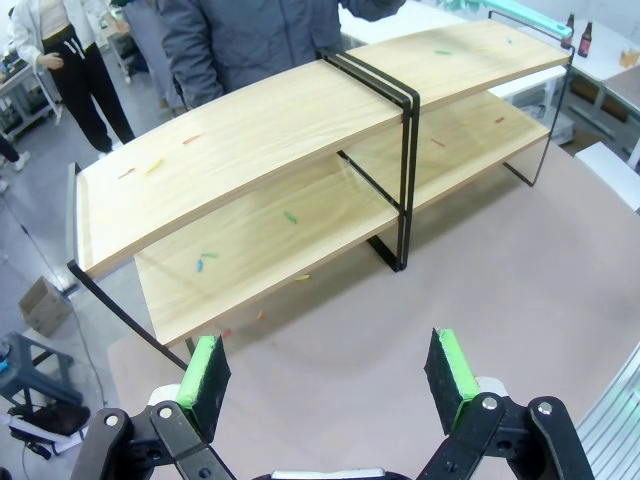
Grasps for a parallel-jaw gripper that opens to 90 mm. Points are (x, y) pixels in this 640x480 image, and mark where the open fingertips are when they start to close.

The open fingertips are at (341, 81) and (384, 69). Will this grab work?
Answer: Yes

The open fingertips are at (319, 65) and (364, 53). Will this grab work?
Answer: No

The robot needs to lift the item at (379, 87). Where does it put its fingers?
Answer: [[347, 87], [394, 73]]

